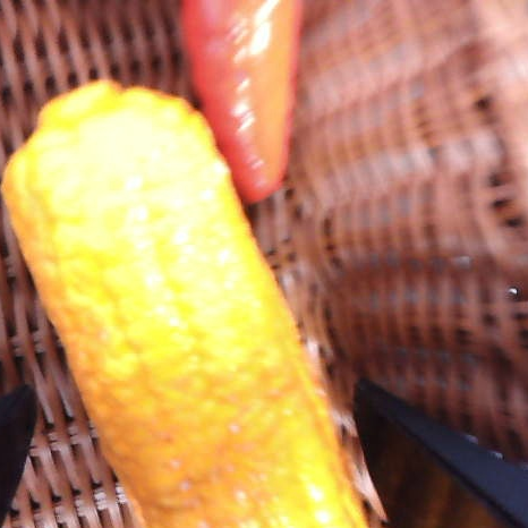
To aim at the woven basket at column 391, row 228, must I shift up or down in what my camera sees? -> Up
aim check on the carrot, tolerance 3 cm
True or false? -> False
Which direction along each gripper axis, and how far, to get the fingertips on the corn? -> Left 0.5 cm, up 2.7 cm, back 2.4 cm
Determine whether the woven basket is positioned to the right of the gripper in the frame. True or false? -> True
In gripper-forward terms, how far away is the woven basket from the tips? -> 0.7 cm
